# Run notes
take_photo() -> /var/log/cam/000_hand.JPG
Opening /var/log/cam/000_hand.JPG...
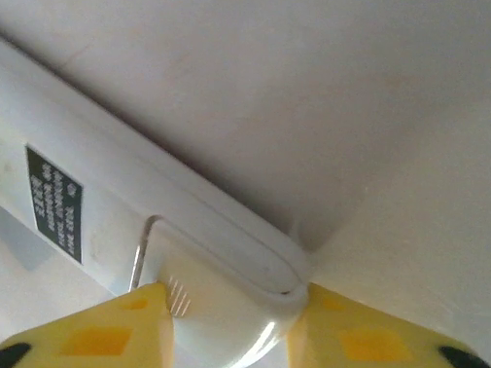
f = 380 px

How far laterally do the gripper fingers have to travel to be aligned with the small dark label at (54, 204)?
4.4 centimetres to the left.
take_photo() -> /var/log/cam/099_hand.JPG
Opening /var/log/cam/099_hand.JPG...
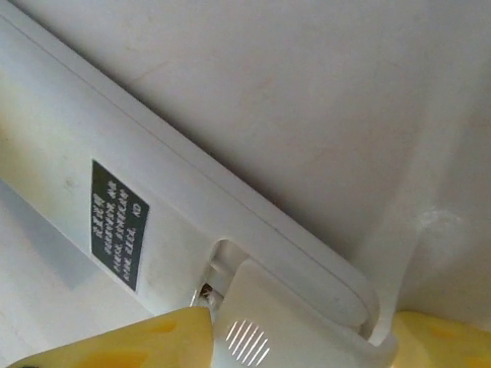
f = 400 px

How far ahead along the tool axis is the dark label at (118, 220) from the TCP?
0.8 centimetres.
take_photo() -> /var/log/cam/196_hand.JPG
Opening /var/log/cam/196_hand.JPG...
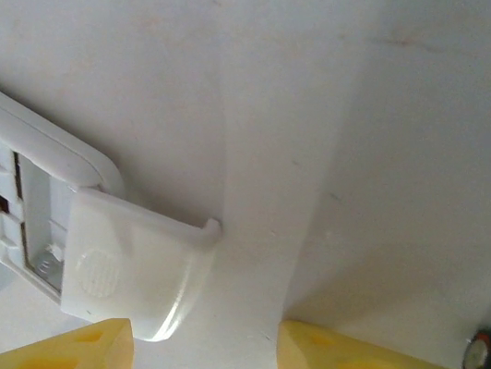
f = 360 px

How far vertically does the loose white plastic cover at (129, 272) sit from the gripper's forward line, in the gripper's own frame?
2.2 centimetres up.
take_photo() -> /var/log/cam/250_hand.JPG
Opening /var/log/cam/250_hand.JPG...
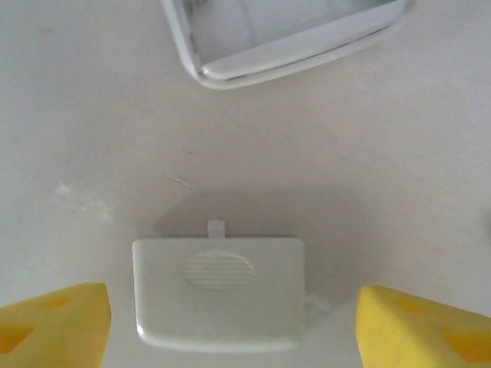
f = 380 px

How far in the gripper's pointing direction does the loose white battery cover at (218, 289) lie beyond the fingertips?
1.1 centimetres.
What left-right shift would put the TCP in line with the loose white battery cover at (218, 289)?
0.4 centimetres to the left.
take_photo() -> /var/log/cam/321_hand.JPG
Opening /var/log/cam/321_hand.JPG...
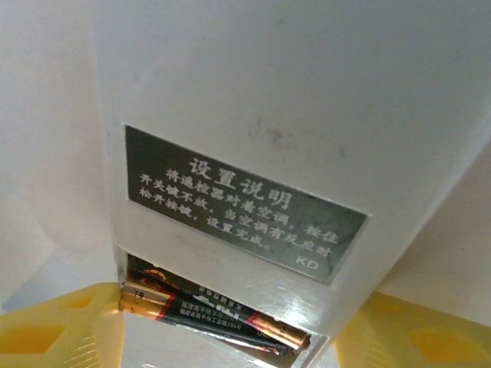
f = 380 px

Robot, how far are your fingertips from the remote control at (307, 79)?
6.6 centimetres.
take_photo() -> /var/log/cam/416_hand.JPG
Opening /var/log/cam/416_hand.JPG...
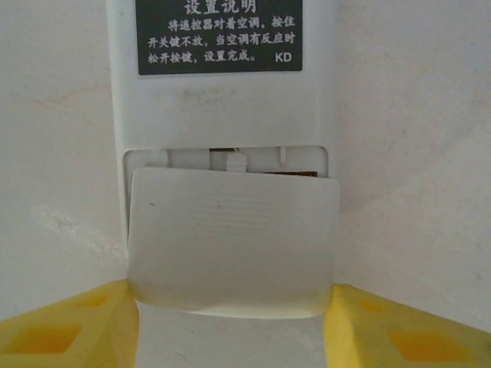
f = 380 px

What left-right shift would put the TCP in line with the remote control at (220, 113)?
0.3 centimetres to the left.
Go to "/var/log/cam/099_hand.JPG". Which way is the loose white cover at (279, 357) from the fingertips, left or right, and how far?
0.5 centimetres to the left.
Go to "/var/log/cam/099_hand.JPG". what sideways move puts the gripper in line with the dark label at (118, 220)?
4.3 centimetres to the left.
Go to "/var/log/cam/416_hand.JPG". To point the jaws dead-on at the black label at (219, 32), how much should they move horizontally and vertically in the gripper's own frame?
0.3 centimetres to the left / 6.1 centimetres up.
